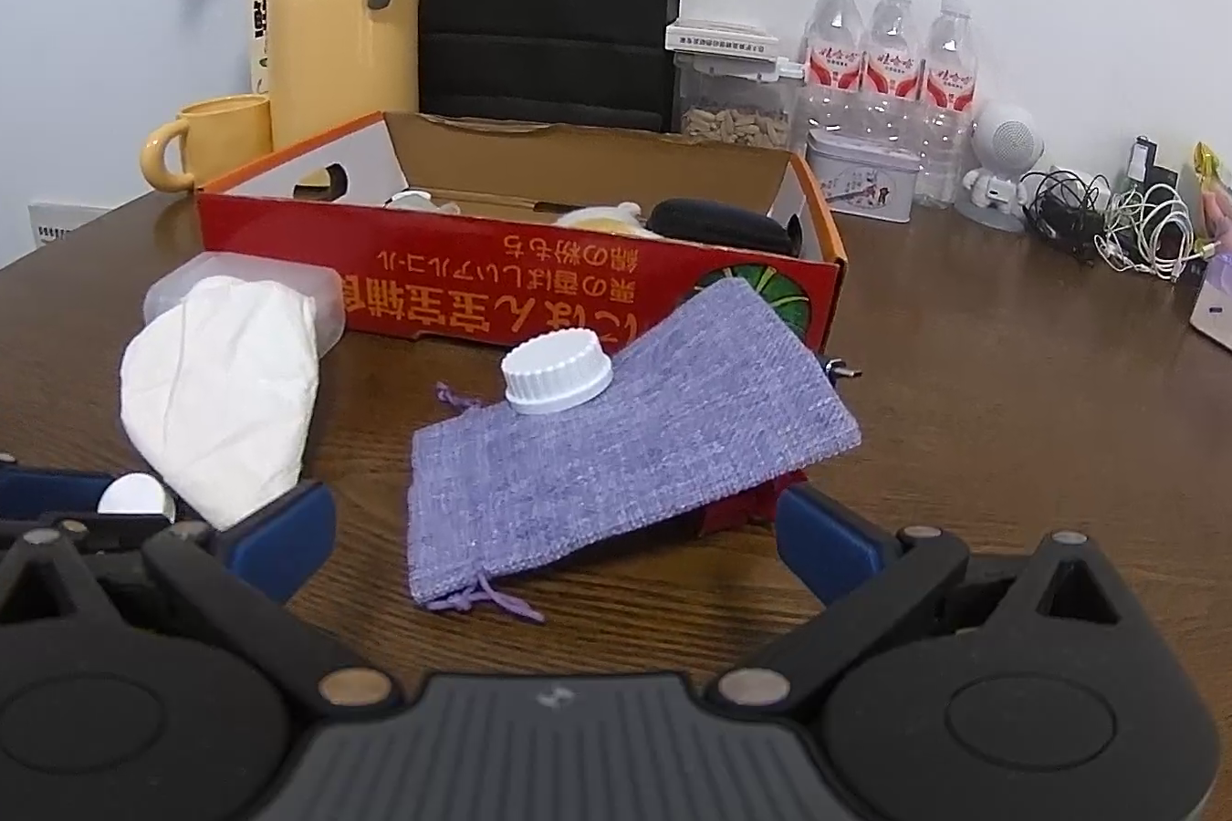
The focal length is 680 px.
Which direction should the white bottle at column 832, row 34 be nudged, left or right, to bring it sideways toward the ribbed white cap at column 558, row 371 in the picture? left
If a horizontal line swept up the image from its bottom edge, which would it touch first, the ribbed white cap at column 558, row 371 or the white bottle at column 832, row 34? the ribbed white cap
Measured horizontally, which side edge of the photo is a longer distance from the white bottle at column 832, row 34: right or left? left
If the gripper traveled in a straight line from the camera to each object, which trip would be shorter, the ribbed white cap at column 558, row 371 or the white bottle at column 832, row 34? the ribbed white cap
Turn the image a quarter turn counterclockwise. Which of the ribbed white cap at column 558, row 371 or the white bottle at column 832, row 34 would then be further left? the white bottle
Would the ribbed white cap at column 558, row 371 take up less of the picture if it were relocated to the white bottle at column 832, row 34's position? yes
